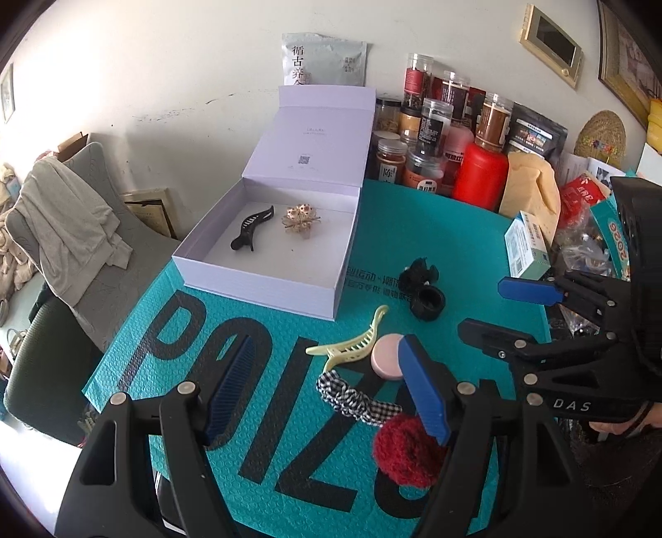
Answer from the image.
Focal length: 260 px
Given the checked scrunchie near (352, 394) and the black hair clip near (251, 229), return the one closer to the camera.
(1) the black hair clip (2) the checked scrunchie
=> 2
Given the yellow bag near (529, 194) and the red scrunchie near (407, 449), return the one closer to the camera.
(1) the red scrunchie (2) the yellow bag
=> 1
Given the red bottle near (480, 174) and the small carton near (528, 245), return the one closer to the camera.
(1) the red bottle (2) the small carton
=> 2
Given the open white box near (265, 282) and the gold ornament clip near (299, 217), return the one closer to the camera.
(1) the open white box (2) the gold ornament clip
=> 1
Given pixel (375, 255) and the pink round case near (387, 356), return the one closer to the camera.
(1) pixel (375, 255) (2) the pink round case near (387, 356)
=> 2
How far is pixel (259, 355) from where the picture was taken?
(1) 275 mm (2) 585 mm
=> 1
